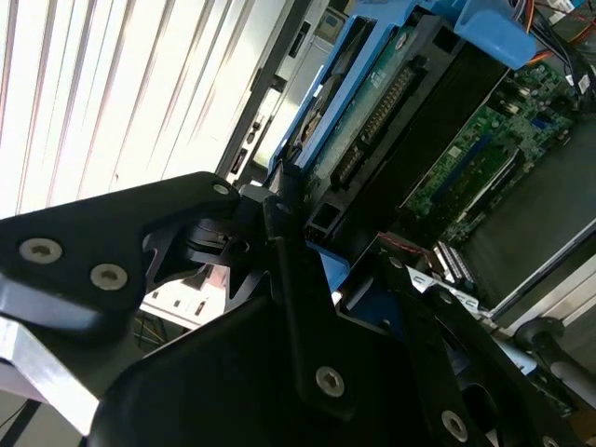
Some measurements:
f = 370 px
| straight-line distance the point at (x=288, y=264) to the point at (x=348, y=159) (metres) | 0.046 |
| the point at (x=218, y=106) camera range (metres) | 0.471 |
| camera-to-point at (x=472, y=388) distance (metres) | 0.099 |
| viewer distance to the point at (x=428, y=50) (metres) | 0.103 |
